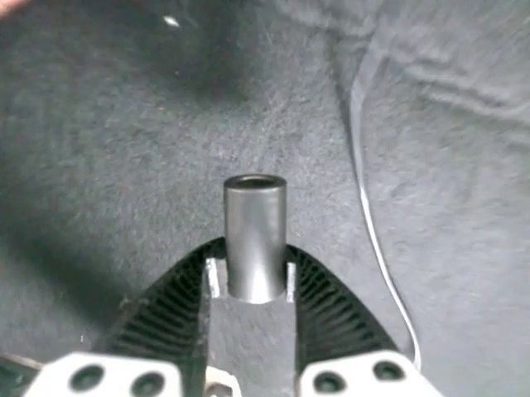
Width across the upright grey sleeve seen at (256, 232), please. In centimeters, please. Maybe 1.8 cm.
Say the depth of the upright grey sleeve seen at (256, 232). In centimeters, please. Somewhere near 10.9 cm.
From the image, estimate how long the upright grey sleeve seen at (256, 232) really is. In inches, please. 1.5 in.
